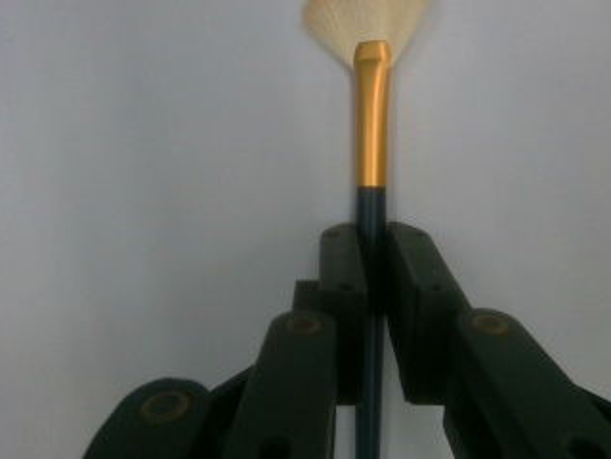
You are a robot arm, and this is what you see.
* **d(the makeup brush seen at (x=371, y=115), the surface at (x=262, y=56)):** 35 millimetres
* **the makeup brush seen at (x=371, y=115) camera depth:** 98 millimetres
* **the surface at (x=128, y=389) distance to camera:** 119 millimetres
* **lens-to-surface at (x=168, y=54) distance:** 111 millimetres
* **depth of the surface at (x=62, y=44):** 113 millimetres
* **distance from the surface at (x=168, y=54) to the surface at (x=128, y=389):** 92 millimetres
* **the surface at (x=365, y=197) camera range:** 97 millimetres
